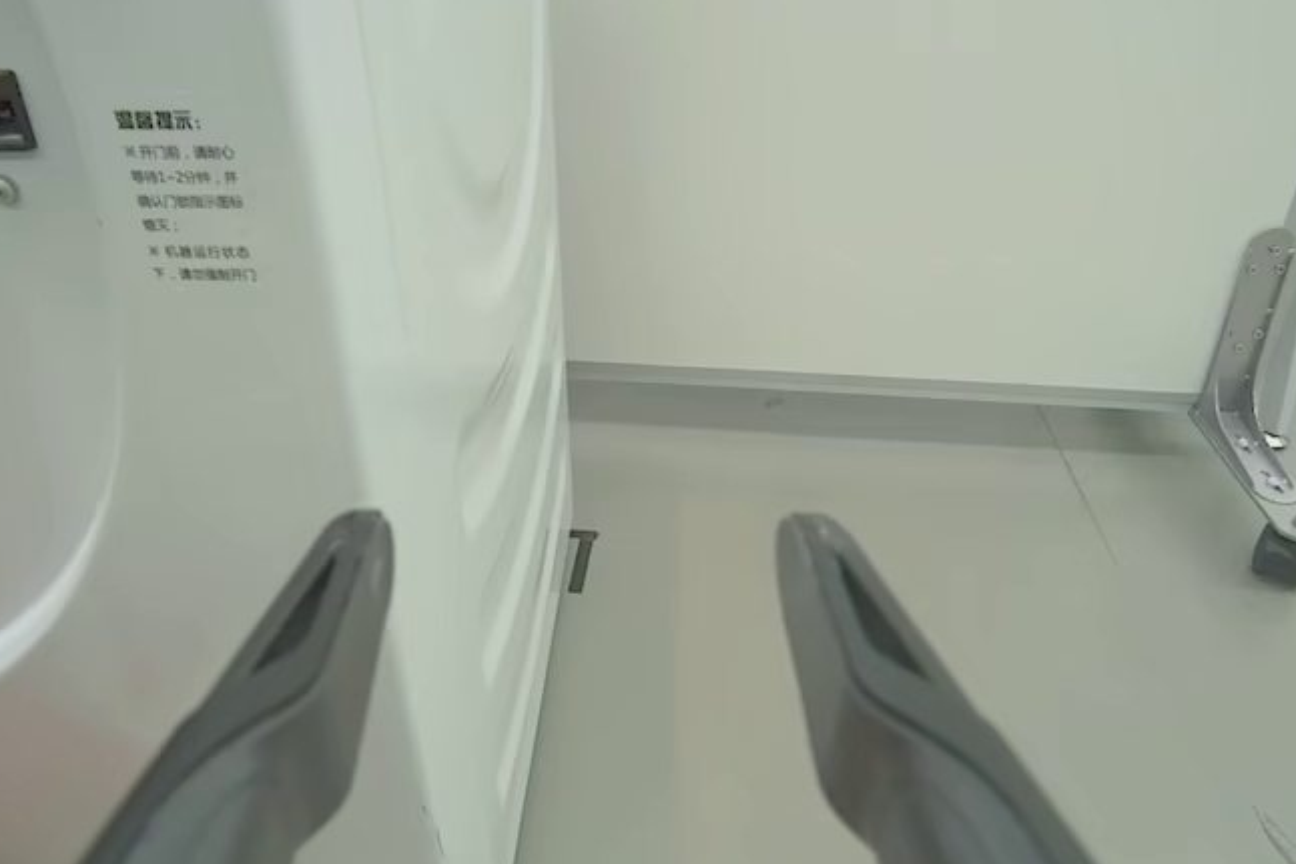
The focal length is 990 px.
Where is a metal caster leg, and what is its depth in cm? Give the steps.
Position in the image: (1228, 405)
Endpoints: (1238, 275), (1275, 582)
Span in the image = sqrt((1275 - 1238)^2 + (582 - 275)^2) = 309 px
Actual span: about 25.2 cm
Depth = focal length * actual span / span in the image = 990 * 25.2 / 309 = 80.7 cm
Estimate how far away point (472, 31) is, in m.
0.393
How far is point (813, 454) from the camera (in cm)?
95.4
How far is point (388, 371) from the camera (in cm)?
30.6
